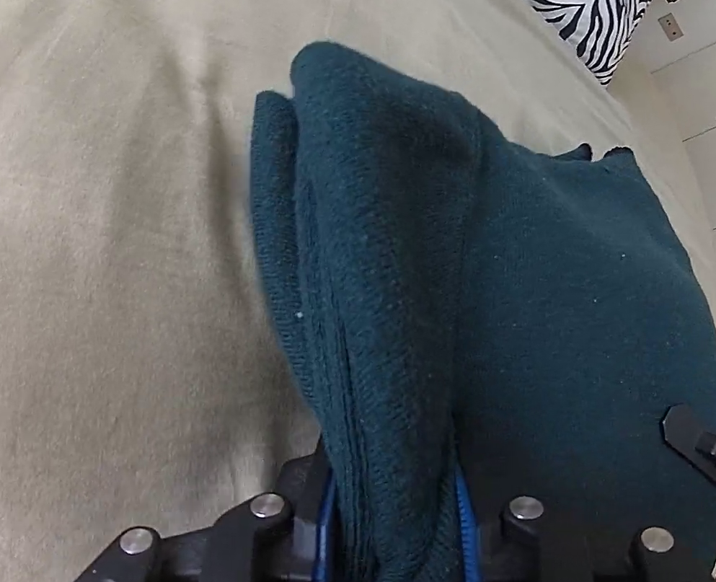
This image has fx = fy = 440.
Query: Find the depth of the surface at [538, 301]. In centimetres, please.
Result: 14.3
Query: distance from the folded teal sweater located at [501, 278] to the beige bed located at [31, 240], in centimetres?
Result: 14.4
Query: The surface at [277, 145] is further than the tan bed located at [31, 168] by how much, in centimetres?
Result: 3.8
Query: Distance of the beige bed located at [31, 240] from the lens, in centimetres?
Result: 9.2
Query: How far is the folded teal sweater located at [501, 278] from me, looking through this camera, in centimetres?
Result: 14.3
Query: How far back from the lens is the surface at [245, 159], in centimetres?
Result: 14.5
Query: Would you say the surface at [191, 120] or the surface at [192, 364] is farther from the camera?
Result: surface at [191, 120]
